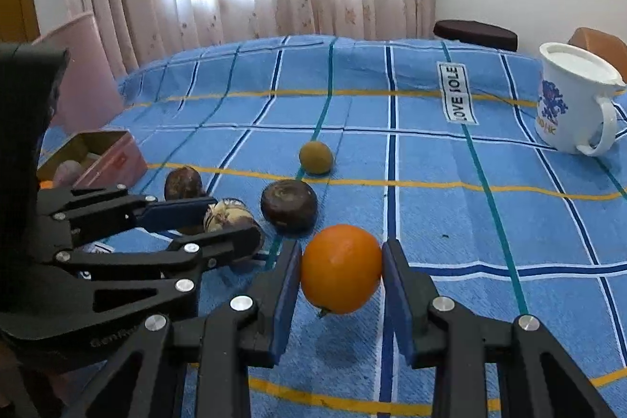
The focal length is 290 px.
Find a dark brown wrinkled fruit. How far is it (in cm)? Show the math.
Pixel: (289, 202)
Endpoints: (260, 207), (317, 207)
Apparent span = 317 - 260 = 57 px
True span: about 3.7 cm
Distance from the camera = focal length * true span / apparent span = 290 * 3.7 / 57 = 18.8 cm
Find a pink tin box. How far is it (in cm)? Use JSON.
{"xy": [110, 156], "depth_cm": 21.5}
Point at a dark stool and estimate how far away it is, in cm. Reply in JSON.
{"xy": [472, 32], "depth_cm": 160.6}
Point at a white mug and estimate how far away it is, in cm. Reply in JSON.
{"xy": [580, 84], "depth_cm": 19.0}
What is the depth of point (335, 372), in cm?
11.6
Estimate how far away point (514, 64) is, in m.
0.311
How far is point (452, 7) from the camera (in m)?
2.015
